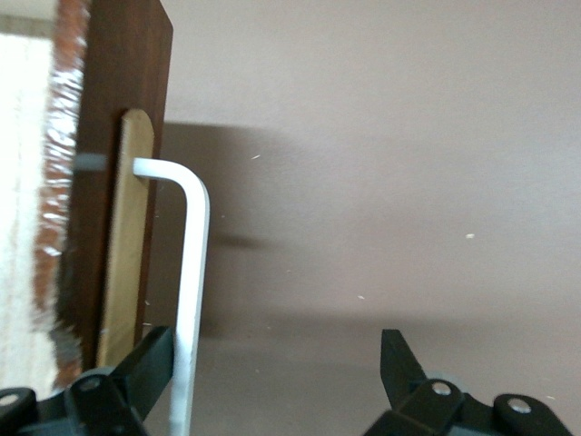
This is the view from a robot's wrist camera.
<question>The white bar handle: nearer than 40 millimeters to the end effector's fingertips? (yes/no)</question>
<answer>no</answer>
